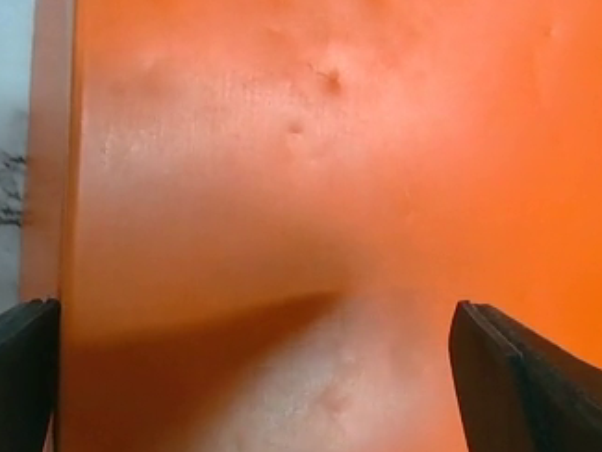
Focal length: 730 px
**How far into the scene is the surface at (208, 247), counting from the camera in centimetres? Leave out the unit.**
13.1

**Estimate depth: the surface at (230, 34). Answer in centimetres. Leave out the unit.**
12.9

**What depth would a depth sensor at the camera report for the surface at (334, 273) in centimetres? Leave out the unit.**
14.3

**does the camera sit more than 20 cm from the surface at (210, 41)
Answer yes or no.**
No.

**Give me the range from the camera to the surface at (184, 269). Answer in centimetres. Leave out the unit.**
12.9

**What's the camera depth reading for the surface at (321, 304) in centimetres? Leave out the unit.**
14.3

